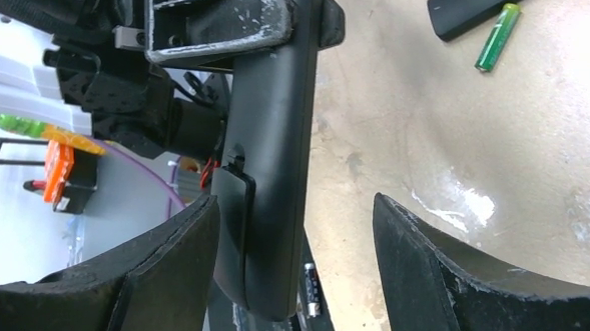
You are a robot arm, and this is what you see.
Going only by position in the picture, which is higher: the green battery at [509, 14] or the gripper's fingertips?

The green battery at [509, 14] is higher in the picture.

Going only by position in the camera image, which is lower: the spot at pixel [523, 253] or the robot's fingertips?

In the camera image, the spot at pixel [523, 253] appears lower than the robot's fingertips.

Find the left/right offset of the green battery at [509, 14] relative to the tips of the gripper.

My estimate is 13.2 cm to the right.

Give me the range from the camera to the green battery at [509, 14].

24.2 cm from the camera.

